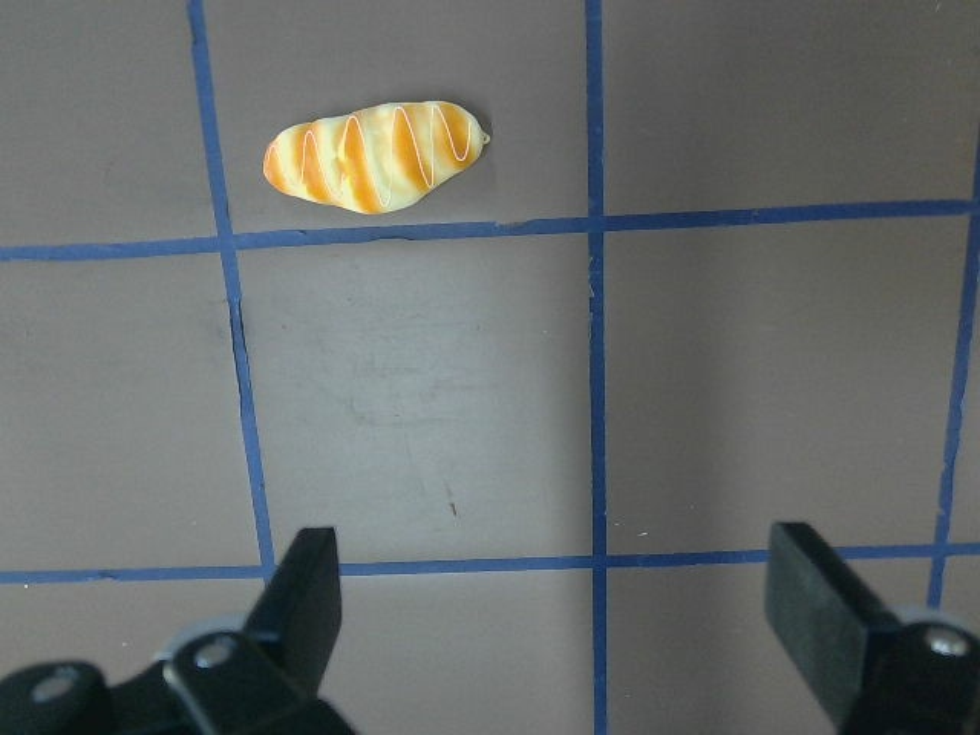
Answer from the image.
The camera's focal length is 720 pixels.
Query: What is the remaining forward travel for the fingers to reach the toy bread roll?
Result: Roughly 27.4 cm ahead of the tips.
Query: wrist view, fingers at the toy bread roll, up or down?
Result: Up, in the image.
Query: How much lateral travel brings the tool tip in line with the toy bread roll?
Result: Just about 9.0 cm left.
